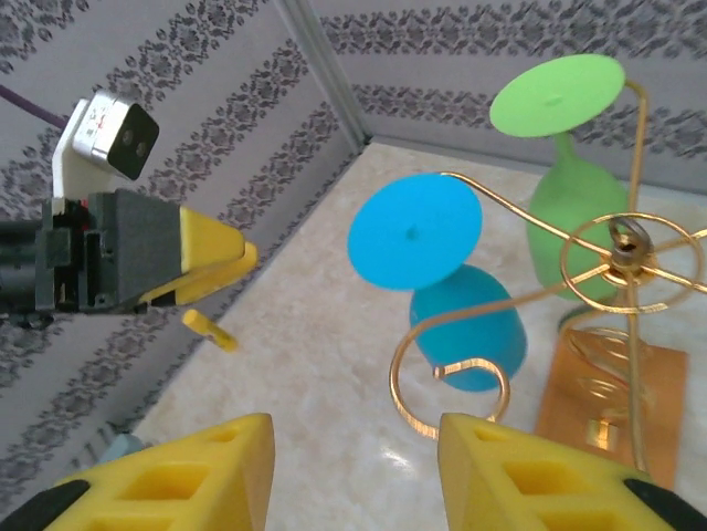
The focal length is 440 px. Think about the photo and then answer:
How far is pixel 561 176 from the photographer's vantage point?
0.988 feet

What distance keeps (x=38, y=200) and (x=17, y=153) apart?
6.3 centimetres

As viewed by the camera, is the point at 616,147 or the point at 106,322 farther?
the point at 106,322

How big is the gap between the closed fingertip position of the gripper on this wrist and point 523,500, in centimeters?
4.1

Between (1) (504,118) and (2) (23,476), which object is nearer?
(1) (504,118)

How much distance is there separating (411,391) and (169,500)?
0.514 metres

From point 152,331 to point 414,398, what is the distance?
0.480 m

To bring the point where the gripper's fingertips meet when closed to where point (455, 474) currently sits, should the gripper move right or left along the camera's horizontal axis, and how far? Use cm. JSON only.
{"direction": "right", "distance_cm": 1.8}

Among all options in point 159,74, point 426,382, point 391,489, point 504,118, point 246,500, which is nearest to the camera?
point 246,500

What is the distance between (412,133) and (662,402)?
1.968 ft

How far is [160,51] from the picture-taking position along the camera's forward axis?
61.8 cm

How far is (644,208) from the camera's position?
556 mm

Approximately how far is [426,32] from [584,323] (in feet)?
1.492

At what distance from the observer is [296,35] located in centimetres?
75.7

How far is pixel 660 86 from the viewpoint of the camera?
485mm

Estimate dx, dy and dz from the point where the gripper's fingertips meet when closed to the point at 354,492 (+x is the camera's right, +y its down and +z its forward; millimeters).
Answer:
(0, 226, 415)

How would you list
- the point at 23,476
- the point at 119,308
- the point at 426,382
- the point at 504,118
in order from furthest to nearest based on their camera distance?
1. the point at 23,476
2. the point at 426,382
3. the point at 504,118
4. the point at 119,308

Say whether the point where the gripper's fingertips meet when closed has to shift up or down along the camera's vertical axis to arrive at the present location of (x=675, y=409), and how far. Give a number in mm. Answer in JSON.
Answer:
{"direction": "down", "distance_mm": 97}

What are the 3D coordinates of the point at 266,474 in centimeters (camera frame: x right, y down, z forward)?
(-1.8, 4.1, 8.8)

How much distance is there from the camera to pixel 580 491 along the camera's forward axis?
0.211ft

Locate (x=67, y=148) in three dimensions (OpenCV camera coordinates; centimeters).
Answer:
(-16.1, -6.8, 24.3)

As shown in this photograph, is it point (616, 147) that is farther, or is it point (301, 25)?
point (301, 25)

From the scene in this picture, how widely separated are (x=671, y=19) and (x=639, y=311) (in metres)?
0.409

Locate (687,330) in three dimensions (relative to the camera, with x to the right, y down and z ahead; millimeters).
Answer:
(356, 64, 459)

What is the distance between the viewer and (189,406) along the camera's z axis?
68.8cm

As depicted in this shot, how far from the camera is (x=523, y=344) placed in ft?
1.080

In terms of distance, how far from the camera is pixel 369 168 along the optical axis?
83.5 centimetres
